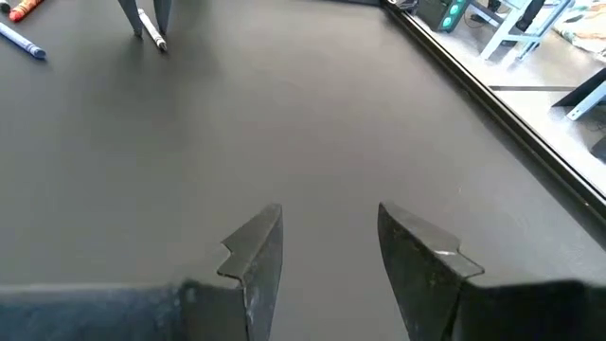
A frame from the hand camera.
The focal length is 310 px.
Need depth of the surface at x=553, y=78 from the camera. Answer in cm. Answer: The camera is 280.5 cm from the surface at x=553, y=78.
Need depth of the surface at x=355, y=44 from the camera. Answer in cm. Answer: The camera is 46.0 cm from the surface at x=355, y=44.
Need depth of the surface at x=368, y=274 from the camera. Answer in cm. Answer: The camera is 22.0 cm from the surface at x=368, y=274.
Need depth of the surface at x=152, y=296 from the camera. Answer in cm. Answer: The camera is 3.8 cm from the surface at x=152, y=296.
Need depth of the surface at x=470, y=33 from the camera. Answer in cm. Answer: The camera is 306.6 cm from the surface at x=470, y=33.
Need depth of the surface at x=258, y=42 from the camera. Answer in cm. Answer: The camera is 39.9 cm from the surface at x=258, y=42.
